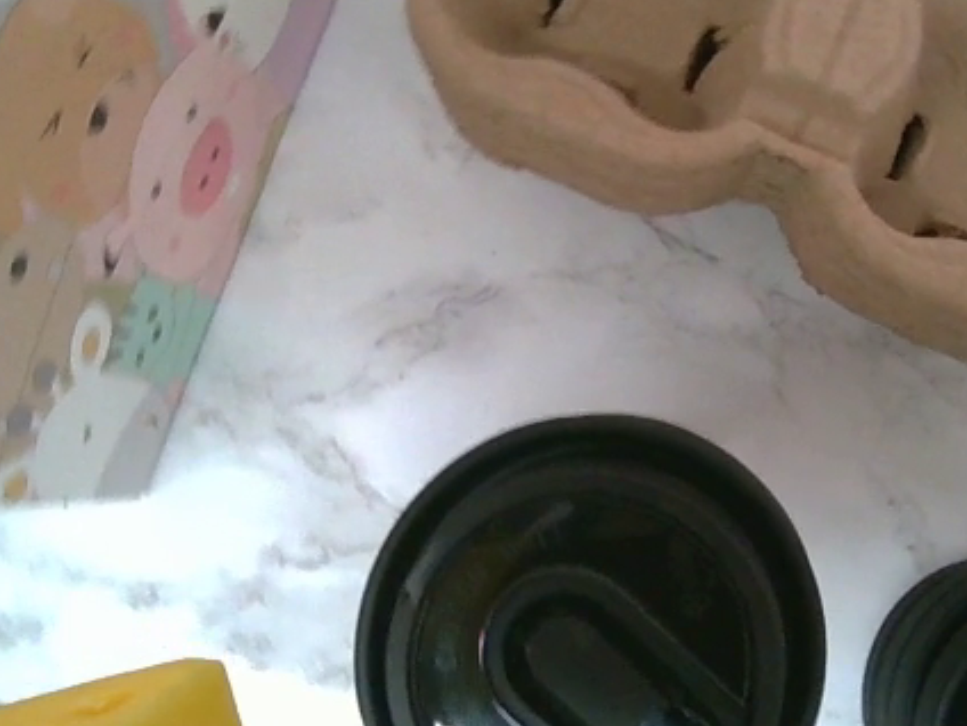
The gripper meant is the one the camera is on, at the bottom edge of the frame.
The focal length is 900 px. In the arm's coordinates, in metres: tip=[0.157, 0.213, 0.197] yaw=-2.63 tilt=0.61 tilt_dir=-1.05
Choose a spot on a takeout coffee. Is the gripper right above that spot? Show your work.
Takeout coffee: pixel (587, 651)
Going straight down, the gripper lands at: (614, 623)
Error right in the picture ≈ -0.005 m
Error up in the picture ≈ -0.005 m
Picture right, in the arm's axes = (cos(yaw), sin(yaw)) = (cos(-2.63), sin(-2.63)) = (-0.872, -0.490)
Picture up, in the arm's axes = (-sin(yaw), cos(yaw)) = (0.490, -0.872)
Move = error right * picture right + error up * picture up = -0.005 * (-0.872, -0.490) + (-0.005) * (0.490, -0.872) = (0.002, 0.007) m
New position = tip + move = (0.157, 0.213) + (0.002, 0.007) = (0.159, 0.220) m
Length of the move = sqrt(0.002^2 + 0.007^2) = 0.007 m
Lined up (within 0.02 m)? 0.007 < 0.02, so yes
